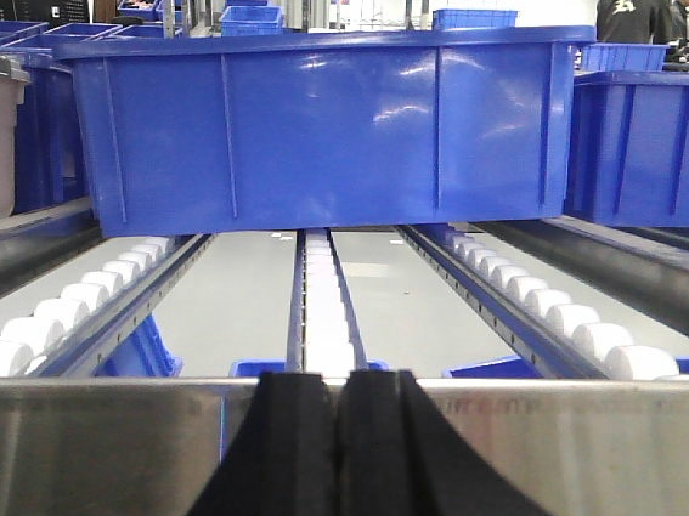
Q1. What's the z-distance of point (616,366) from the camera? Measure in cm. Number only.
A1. 29.3

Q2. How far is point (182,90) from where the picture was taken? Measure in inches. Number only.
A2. 20.4

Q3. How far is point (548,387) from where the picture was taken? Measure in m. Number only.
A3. 0.143

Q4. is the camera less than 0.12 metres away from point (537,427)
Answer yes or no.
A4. No

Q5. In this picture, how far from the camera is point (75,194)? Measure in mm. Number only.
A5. 861

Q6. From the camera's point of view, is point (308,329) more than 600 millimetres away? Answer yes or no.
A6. No

